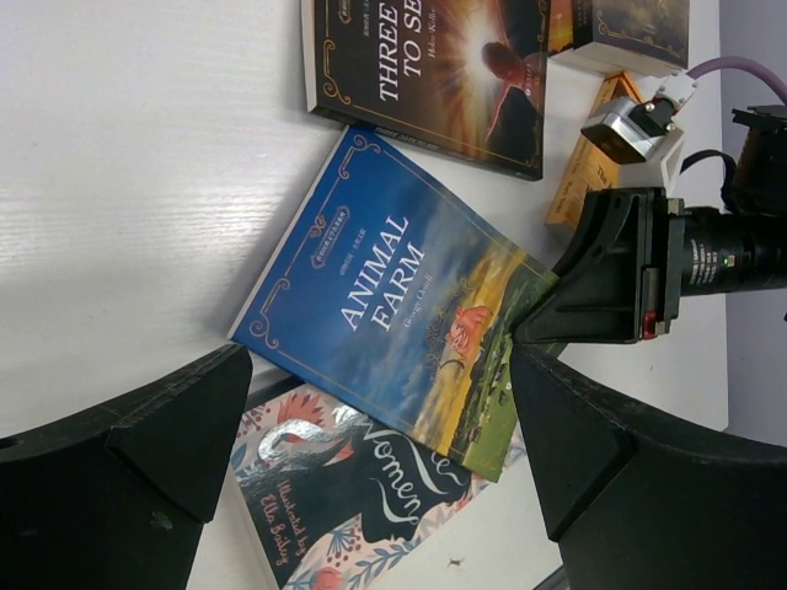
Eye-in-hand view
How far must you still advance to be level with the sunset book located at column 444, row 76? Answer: 22.8 centimeters
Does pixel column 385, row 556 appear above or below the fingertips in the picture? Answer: below
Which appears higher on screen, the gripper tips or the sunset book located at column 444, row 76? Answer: the sunset book located at column 444, row 76
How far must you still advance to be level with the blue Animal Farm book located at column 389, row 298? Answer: 9.3 centimeters
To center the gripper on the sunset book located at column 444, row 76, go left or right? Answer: right
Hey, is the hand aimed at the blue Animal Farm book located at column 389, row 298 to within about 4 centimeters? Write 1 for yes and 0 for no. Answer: 0
